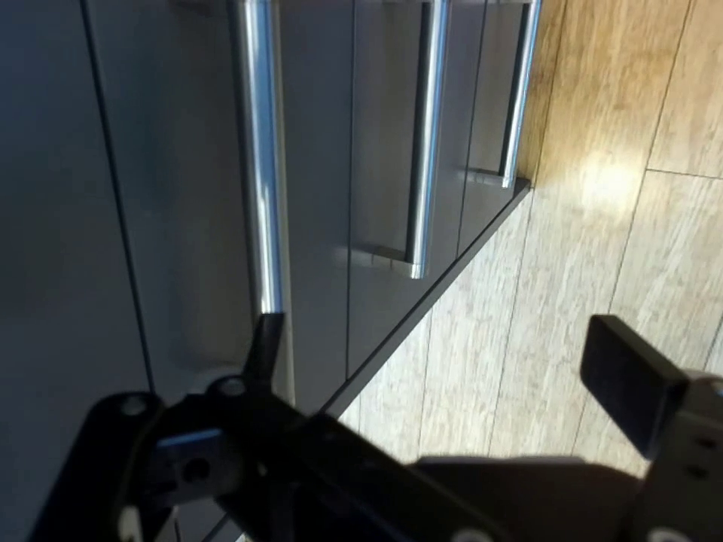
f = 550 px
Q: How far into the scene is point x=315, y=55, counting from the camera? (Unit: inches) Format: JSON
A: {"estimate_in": 10.0}
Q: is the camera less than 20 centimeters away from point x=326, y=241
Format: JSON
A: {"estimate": false}
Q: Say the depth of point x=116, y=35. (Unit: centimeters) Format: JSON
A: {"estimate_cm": 15.8}
